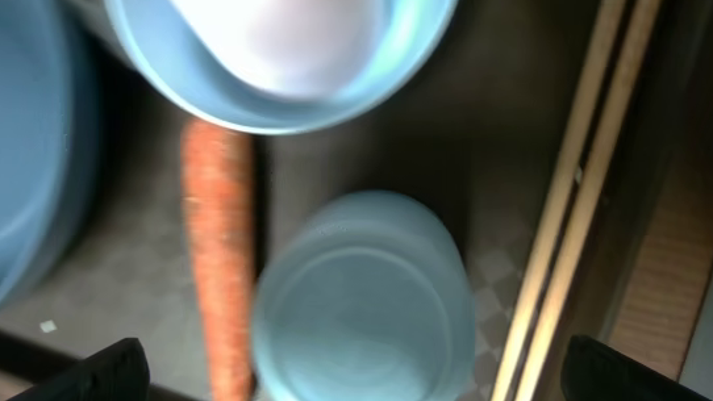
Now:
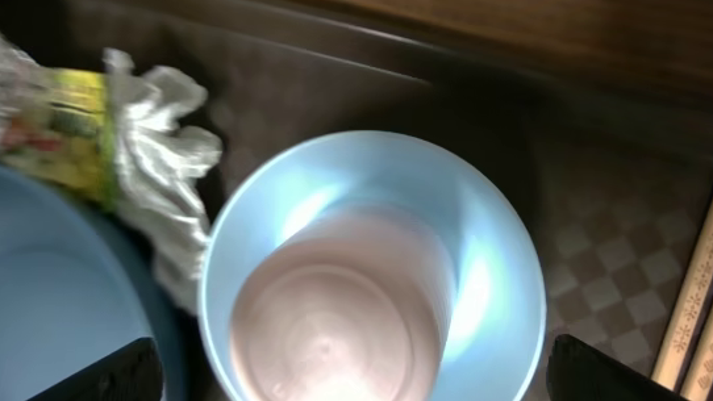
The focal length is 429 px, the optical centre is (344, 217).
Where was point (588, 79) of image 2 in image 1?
out of view
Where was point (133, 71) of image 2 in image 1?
out of view
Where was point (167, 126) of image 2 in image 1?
out of view
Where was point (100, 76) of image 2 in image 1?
out of view
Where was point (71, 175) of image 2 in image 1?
out of view
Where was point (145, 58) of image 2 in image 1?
out of view
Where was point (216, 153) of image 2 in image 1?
out of view
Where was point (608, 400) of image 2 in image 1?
on the gripper
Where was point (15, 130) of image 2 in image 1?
out of view
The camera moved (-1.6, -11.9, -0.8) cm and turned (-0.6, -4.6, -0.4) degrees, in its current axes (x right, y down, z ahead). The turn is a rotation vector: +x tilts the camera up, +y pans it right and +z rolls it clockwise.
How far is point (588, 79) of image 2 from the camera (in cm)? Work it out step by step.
Match in image 1: out of view, so can't triangulate
Depth by eye ~ 17.7 cm
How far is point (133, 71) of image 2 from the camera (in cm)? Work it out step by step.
Match in image 1: out of view, so can't triangulate
Depth by eye ~ 21.1 cm
